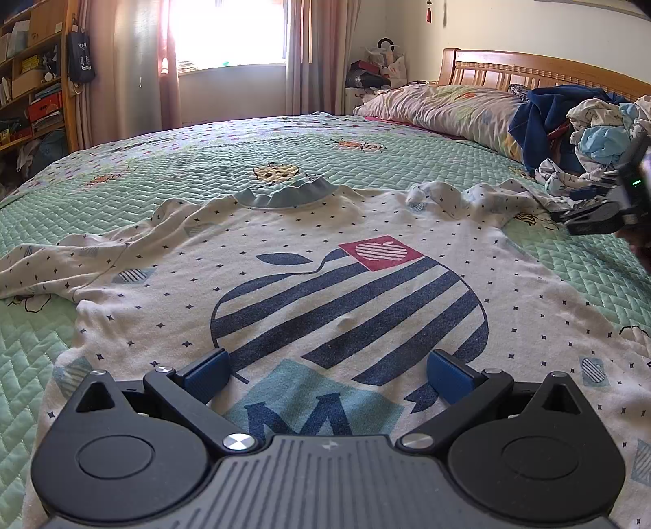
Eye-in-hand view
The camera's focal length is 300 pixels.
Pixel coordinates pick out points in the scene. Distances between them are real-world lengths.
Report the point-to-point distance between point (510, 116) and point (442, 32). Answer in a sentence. I get 144.0 cm.
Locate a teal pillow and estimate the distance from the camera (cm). This image doesn't seem to have a teal pillow in it.
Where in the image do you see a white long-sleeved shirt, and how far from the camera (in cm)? (325, 293), 19.0 cm
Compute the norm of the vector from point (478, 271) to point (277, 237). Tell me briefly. Best guess: 16.6 cm.
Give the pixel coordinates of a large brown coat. I can't tell, because I don't see any large brown coat.
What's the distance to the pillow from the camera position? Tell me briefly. Approximately 101.4 cm.
